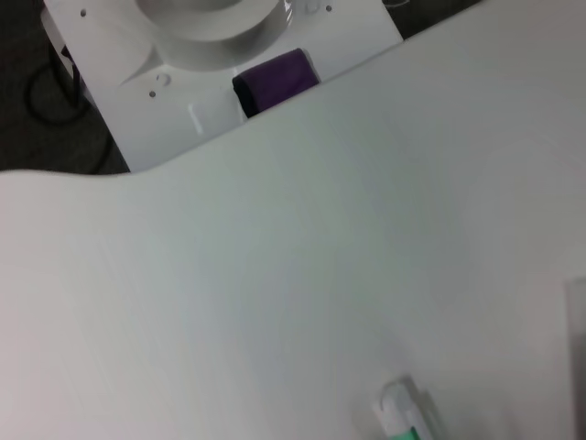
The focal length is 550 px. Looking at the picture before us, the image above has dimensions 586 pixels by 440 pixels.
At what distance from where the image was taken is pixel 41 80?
110.9cm

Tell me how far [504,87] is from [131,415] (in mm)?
180

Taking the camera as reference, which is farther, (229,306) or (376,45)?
(376,45)

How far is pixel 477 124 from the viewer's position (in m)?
0.21

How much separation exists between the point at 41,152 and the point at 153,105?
475mm

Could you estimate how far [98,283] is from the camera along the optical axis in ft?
0.65

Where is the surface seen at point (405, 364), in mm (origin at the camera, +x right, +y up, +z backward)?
(38, -51, -198)

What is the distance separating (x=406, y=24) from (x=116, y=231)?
846 millimetres

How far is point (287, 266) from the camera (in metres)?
0.20

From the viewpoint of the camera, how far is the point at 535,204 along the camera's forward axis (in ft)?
0.68

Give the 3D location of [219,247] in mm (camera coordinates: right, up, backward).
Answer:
(-29, -10, -200)

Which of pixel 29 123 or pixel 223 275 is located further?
pixel 29 123

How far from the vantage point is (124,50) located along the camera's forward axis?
2.407 ft

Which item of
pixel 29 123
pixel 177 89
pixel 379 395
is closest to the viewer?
pixel 379 395

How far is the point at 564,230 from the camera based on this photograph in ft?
0.68

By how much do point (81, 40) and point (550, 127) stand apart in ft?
2.23

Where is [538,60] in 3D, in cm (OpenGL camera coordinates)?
(9.1, 6.1, -21.3)

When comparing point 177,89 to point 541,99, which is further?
point 177,89

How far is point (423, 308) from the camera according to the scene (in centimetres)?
20.1

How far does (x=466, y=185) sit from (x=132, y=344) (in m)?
0.13

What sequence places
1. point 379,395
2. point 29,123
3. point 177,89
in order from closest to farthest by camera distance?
point 379,395 < point 177,89 < point 29,123

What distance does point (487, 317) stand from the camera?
7.93 inches

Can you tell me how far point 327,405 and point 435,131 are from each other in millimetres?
107
